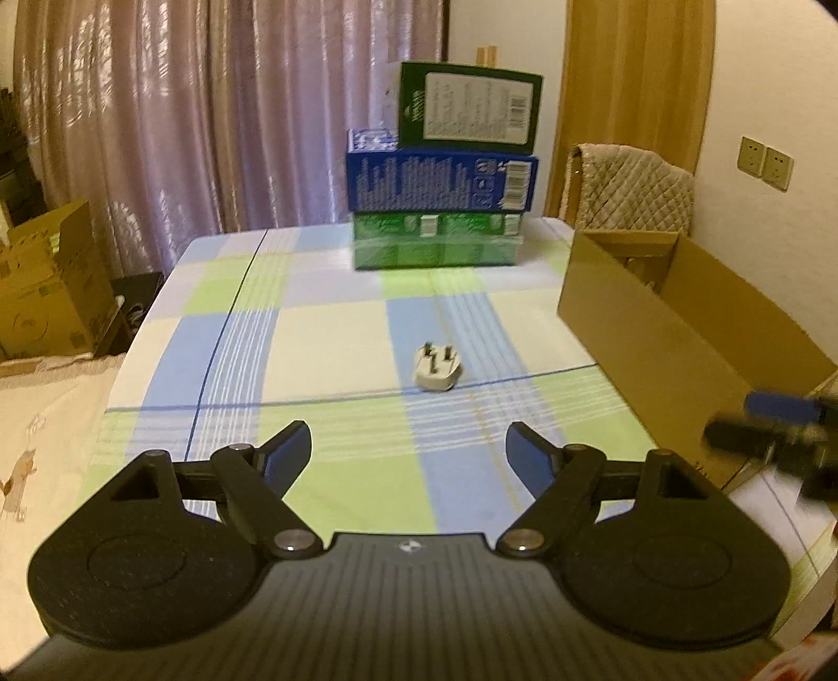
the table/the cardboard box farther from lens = table
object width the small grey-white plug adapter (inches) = 1.9
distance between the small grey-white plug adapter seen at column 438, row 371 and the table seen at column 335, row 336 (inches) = 5.6
